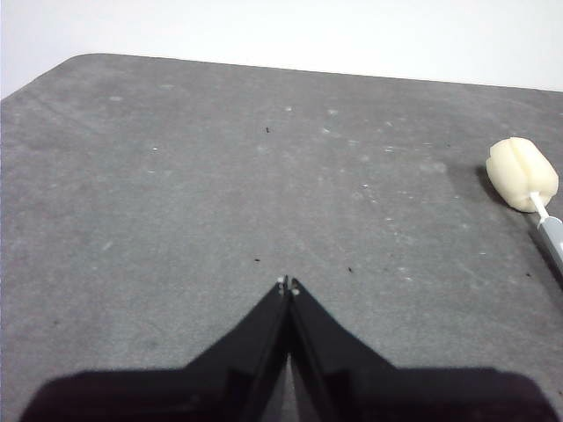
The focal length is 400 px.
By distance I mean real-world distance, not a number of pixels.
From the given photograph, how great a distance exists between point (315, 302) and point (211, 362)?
0.037 metres

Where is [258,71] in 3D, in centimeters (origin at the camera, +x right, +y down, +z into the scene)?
(-5.2, -24.3, 69.5)

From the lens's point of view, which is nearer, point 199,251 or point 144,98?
point 199,251

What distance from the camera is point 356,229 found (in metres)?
0.353

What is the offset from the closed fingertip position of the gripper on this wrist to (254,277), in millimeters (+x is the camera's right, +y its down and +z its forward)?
(-26, 19, 170)

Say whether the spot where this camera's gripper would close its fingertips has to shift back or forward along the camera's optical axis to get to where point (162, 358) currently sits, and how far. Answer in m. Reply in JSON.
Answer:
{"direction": "forward", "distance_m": 0.111}

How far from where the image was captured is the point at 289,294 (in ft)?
0.382

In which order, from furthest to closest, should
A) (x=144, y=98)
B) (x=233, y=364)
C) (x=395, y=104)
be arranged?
(x=395, y=104) → (x=144, y=98) → (x=233, y=364)

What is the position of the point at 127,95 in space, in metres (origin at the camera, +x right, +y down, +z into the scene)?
(-0.224, -0.162, 0.558)

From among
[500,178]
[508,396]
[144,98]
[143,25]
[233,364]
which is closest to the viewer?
[508,396]

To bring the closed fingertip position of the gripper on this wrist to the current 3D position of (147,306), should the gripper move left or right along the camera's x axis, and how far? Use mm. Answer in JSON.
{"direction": "left", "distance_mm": 93}

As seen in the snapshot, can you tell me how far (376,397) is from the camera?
0.173ft

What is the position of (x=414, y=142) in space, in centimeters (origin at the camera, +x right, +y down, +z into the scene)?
(16.3, -8.9, 51.6)

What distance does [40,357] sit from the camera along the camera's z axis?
22.7cm

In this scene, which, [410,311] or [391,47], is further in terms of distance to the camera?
[391,47]

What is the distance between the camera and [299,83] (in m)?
0.661

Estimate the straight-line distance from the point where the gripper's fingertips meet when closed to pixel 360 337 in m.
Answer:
0.152

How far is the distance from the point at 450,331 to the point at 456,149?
31.0cm

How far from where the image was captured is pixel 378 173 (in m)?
0.441

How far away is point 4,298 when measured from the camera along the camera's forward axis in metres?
0.259

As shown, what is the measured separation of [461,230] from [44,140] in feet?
1.431

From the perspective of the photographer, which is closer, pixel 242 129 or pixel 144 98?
pixel 242 129

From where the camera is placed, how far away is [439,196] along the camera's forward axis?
0.411 m

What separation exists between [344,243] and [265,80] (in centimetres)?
41.7

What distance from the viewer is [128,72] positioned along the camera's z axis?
0.634 m

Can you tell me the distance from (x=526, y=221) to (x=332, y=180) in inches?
7.52

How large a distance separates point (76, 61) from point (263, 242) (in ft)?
1.750
